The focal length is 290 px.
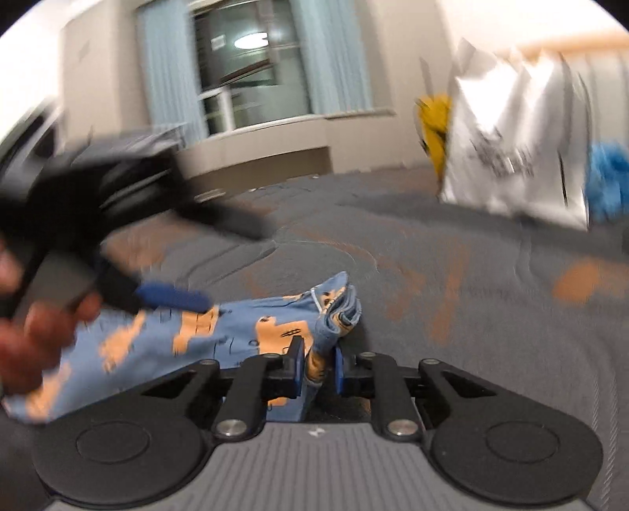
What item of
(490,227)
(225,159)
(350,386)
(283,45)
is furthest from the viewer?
(283,45)

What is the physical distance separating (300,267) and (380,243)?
120mm

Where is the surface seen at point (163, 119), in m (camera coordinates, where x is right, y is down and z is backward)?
(-1.250, -1.223, -1.865)

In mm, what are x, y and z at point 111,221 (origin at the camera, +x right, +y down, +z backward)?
(-109, -26, -123)

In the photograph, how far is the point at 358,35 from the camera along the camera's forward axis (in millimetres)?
1750

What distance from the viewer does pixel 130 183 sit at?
0.109 m

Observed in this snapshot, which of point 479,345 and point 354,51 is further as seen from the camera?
point 354,51

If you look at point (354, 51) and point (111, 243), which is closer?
point (111, 243)

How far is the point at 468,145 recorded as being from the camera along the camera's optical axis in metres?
0.453

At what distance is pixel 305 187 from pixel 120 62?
192.1cm

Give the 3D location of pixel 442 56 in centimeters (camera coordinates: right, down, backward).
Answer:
(86.1, -150.2, -147.6)

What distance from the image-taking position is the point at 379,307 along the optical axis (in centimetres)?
25.2

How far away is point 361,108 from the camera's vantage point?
6.614ft

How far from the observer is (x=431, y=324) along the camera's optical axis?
21.4 centimetres

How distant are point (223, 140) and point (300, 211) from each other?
129.4cm

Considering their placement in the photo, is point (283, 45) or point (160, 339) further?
point (283, 45)

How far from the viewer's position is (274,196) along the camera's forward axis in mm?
958

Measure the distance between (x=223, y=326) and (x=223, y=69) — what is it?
8.583ft

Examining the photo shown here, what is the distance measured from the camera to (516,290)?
230 millimetres

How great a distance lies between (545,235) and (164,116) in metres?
2.491

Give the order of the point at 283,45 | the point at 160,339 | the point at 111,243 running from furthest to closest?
the point at 283,45
the point at 111,243
the point at 160,339

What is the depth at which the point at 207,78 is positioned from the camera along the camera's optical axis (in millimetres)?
2000

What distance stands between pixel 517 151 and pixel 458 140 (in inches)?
5.53
